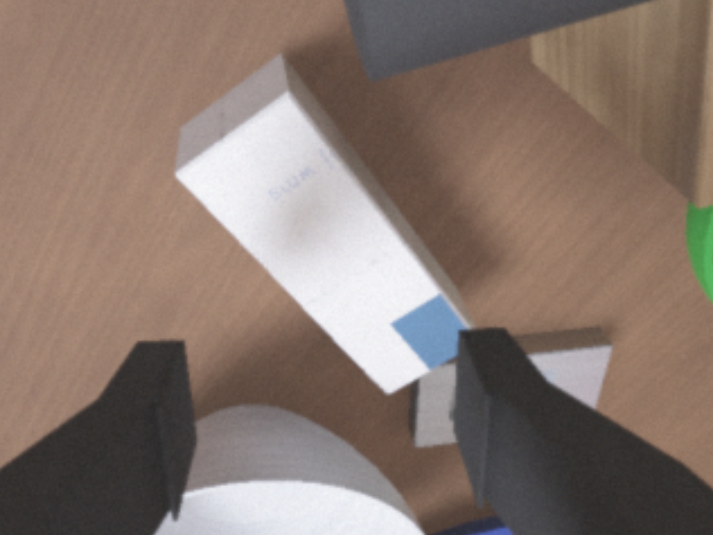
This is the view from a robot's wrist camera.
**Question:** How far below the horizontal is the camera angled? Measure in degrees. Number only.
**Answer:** 54

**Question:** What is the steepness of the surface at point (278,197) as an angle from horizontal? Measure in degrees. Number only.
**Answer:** 0

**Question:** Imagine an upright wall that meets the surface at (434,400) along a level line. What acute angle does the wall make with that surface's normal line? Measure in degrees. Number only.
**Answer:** 0

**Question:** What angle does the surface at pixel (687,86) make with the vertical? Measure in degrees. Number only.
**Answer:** 0

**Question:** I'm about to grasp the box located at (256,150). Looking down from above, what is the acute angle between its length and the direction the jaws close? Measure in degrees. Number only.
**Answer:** 57

